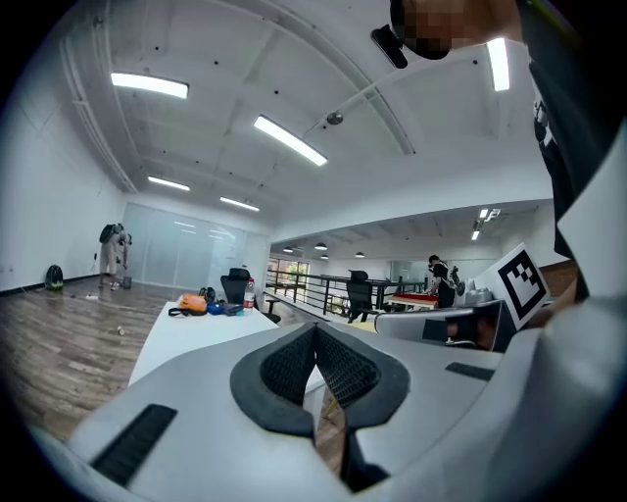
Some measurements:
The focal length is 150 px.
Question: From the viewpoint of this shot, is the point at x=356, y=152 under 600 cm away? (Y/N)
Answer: Y

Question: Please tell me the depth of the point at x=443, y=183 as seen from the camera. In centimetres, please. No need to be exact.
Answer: About 185 cm.

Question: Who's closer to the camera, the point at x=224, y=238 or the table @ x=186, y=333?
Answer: Looks like the table @ x=186, y=333.

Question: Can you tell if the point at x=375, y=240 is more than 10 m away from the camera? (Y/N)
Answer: N

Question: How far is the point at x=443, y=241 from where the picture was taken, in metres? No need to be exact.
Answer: It's roughly 4.78 m from the lens.

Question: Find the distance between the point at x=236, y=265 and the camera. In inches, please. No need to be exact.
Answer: Approximately 195 in.

